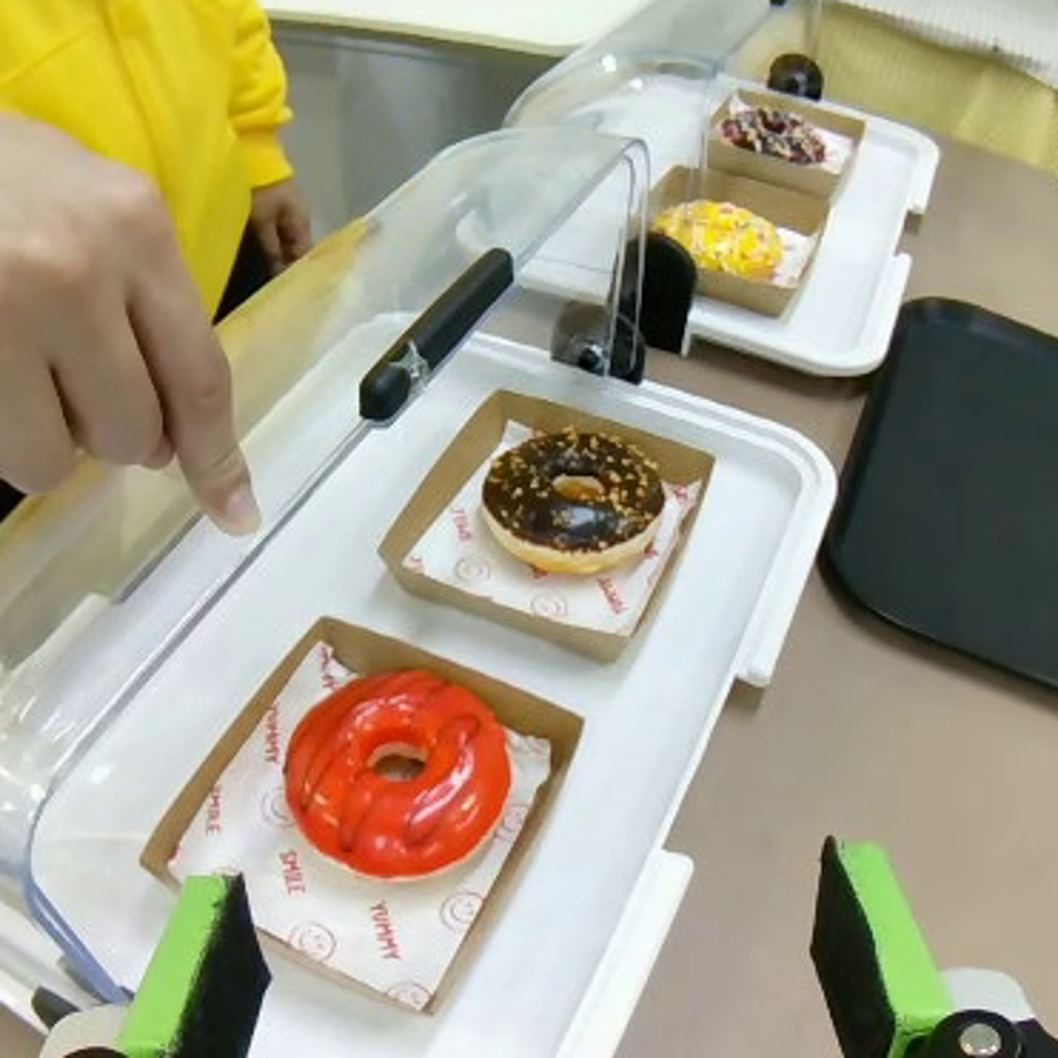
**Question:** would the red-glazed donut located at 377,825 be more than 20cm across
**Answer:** No

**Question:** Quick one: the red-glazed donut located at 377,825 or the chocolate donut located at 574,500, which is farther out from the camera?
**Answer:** chocolate donut

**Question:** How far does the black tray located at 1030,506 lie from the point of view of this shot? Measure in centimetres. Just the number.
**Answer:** 56.7

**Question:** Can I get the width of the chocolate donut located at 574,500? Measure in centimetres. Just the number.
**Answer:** 9.2

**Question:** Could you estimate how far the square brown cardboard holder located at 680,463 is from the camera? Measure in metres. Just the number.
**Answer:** 0.553

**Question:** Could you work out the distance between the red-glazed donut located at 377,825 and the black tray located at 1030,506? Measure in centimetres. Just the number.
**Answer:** 44.4

